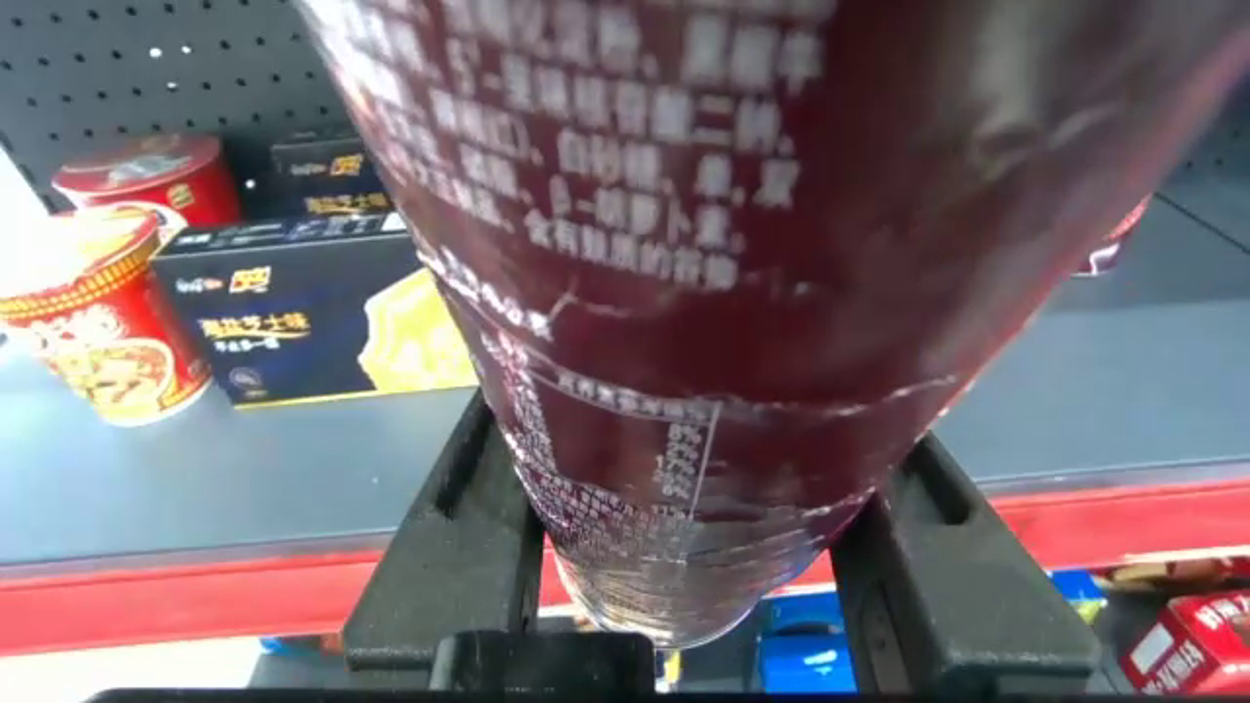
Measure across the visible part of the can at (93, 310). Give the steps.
Actual size ≈ 12.1 cm
Edges: (62, 215), (131, 425)
Size in the image = sqrt((131 - 62)^2 + (425 - 215)^2) = 221 px
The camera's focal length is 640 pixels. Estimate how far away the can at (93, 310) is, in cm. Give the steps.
Distance = focal length * actual size / size in the image = 640 * 12.1 / 221 = 35.0 cm
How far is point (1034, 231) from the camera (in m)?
0.040
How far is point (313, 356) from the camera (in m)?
0.353
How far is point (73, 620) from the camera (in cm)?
30.3
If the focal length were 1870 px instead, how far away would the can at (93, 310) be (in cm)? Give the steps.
Distance = focal length * actual size / size in the image = 1870 * 12.1 / 221 = 102.4 cm
